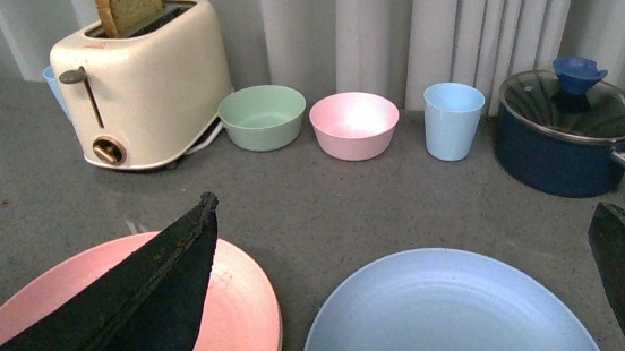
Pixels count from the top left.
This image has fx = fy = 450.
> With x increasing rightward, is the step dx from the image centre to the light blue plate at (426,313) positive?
yes
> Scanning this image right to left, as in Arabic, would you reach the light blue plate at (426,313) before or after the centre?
before
